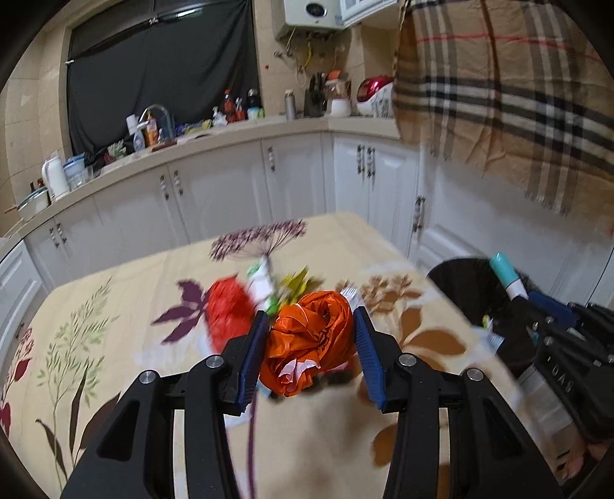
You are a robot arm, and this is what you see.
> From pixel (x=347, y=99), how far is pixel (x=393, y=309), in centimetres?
About 131.1 cm
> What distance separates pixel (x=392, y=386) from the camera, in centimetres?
About 6.6 cm
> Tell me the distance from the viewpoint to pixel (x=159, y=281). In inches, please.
About 12.4 in
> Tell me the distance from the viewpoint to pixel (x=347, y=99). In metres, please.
About 1.119 m
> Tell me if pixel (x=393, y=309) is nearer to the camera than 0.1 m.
No
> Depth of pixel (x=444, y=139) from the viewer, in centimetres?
About 43.8 cm
